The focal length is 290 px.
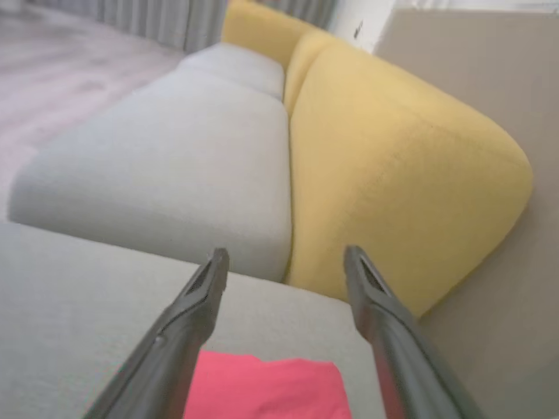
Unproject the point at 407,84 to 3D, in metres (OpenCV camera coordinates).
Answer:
(0.254, -0.249, 0.584)

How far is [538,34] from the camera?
0.60 m

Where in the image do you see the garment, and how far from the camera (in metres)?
(264, 390), 0.239 metres

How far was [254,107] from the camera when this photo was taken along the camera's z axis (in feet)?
3.90

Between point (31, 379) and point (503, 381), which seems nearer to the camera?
point (31, 379)

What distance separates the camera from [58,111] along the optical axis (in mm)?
1392

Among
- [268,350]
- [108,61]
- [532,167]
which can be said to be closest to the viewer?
[268,350]

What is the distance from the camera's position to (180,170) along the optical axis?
2.108 ft

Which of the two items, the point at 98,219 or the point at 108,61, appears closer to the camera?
the point at 98,219

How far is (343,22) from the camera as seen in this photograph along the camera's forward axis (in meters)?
2.49

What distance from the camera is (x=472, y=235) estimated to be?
1.559 feet

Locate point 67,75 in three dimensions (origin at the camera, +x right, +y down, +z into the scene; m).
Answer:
(-1.281, -0.811, 1.765)

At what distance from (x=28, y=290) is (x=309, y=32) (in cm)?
216.9

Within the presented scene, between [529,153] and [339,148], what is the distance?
35.6 centimetres

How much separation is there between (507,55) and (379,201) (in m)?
0.54

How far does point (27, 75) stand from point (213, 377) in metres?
2.10

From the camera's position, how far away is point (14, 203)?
52.6cm

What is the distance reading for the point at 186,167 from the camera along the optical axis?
2.157ft
